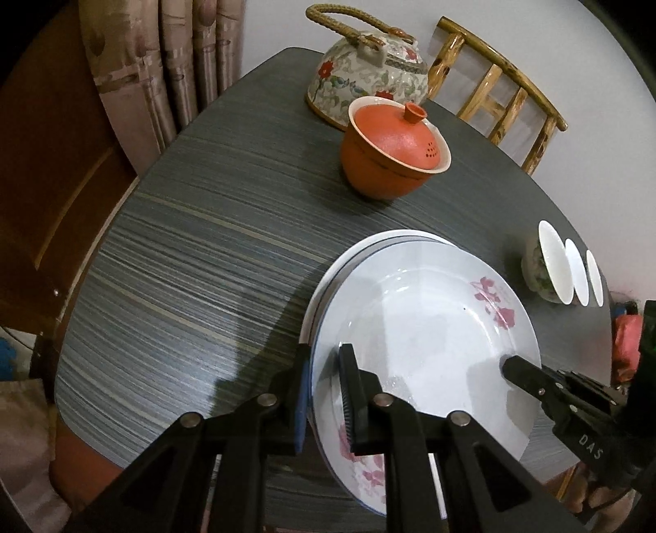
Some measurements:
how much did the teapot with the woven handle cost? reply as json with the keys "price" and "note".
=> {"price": null, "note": "can't tell the price from the photo"}
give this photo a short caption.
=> robot gripper over dishes on a table
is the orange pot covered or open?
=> it's covered, with an orange lid sitting on top.
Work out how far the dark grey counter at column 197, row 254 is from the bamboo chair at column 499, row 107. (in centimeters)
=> I get 67.6 cm.
